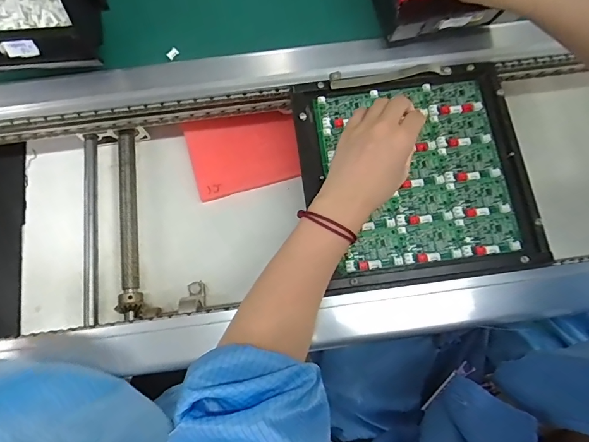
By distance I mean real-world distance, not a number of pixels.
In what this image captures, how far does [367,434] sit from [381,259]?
25.1 cm

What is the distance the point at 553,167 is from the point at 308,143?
311 mm

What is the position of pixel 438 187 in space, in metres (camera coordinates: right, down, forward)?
(0.145, -0.034, 0.399)

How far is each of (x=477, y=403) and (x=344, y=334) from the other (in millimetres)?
303

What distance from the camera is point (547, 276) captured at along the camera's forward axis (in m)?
0.372

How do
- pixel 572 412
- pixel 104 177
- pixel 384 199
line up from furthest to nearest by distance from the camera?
pixel 104 177 → pixel 384 199 → pixel 572 412

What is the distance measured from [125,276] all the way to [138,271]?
0.015 meters

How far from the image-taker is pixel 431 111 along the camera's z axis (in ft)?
1.333

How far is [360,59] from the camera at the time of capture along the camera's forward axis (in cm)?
46.6

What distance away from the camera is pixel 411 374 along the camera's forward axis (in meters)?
0.477

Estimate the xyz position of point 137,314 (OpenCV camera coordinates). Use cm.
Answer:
(-17.7, 10.5, 44.5)

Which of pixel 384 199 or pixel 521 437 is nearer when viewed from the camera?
pixel 521 437

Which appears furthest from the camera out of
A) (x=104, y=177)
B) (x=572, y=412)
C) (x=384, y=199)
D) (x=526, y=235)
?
(x=104, y=177)

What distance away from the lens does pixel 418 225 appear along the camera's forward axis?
0.392 meters

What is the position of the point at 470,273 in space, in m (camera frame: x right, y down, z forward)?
(0.166, 0.050, 0.373)

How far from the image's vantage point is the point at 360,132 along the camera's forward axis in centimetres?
34.1

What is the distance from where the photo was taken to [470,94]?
398 mm

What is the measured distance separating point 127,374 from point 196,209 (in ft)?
0.687

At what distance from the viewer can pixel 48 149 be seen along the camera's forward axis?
1.726 feet

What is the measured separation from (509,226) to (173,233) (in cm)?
37.8

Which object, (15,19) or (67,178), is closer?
(15,19)

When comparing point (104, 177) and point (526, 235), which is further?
point (104, 177)

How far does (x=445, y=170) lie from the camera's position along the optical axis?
405 mm
